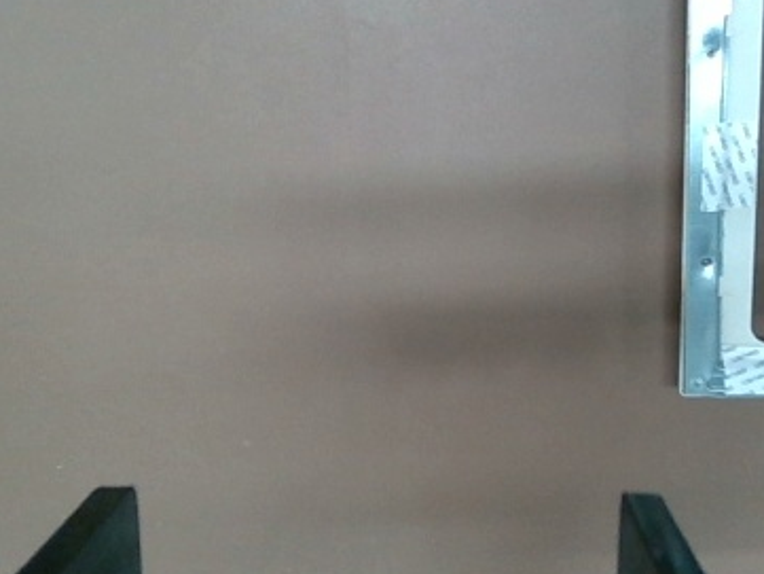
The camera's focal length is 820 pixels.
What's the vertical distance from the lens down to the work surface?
19.7 inches
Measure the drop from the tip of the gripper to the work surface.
14.2 inches
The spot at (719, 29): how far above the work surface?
1.3 inches
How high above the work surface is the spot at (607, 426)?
0.0 inches
